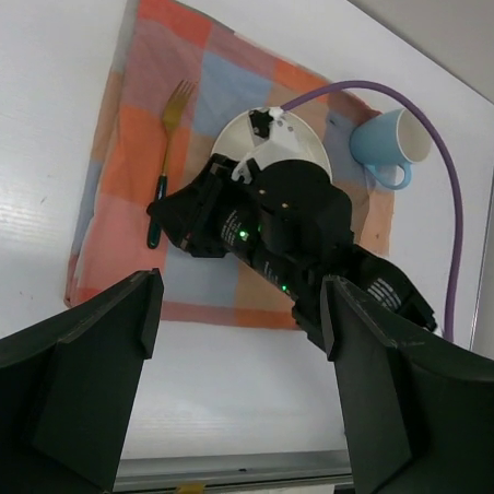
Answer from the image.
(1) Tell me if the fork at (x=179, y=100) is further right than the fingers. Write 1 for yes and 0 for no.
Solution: 0
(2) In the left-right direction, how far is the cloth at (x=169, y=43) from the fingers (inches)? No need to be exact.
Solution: Left: 4in.
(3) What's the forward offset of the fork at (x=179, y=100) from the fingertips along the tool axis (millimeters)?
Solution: ~369mm.
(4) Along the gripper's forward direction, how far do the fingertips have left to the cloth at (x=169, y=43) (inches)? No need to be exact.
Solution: ~16in.
